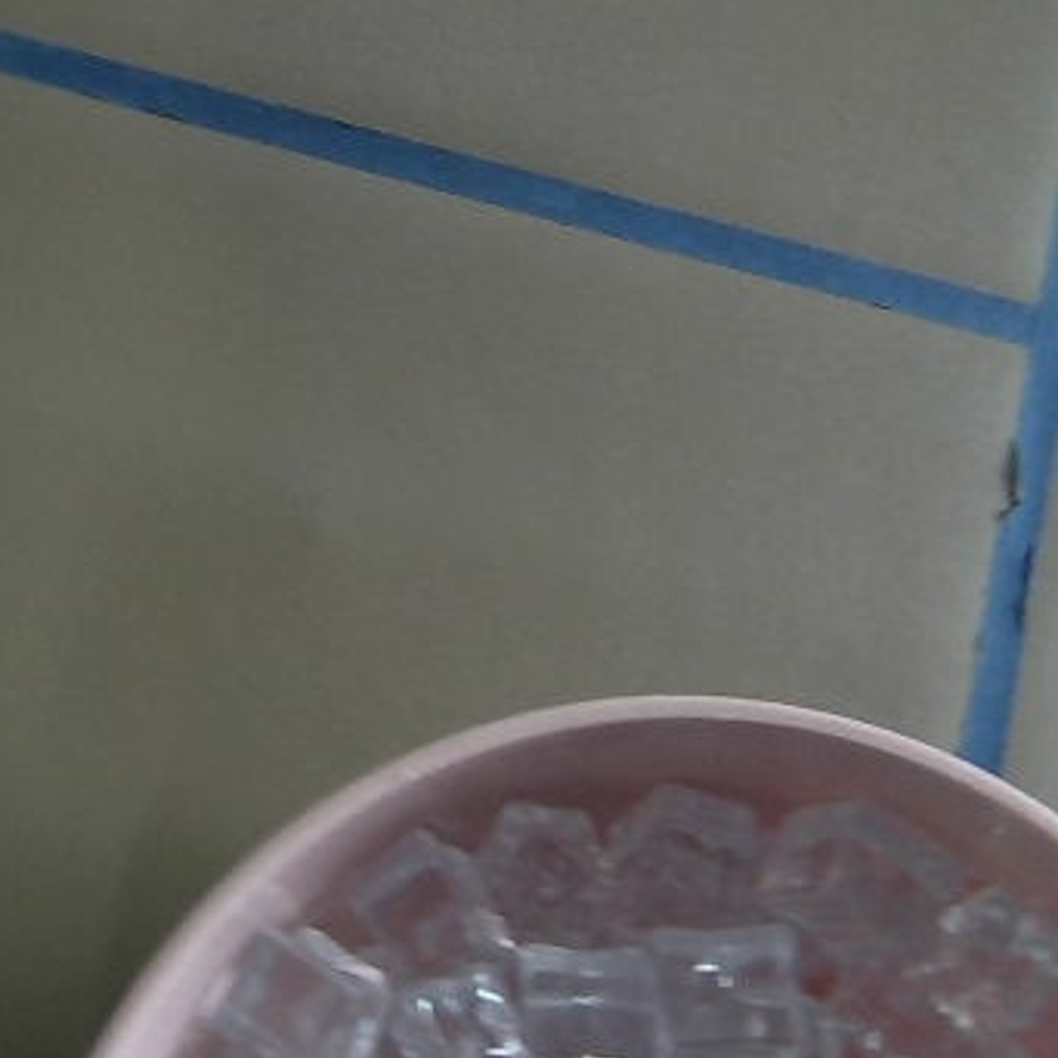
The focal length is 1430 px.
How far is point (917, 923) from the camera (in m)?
0.251
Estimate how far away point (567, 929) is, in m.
0.265
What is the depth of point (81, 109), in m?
0.332
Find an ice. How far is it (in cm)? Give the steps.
Position in the image: (536, 858)
Opposite edges: (541, 805), (541, 941)
Apparent span = 941 - 805 = 136 px
Real span ≈ 2.5 cm
Distance = focal length * real span / apparent span = 1430 * 2.5 / 136 = 26.3 cm
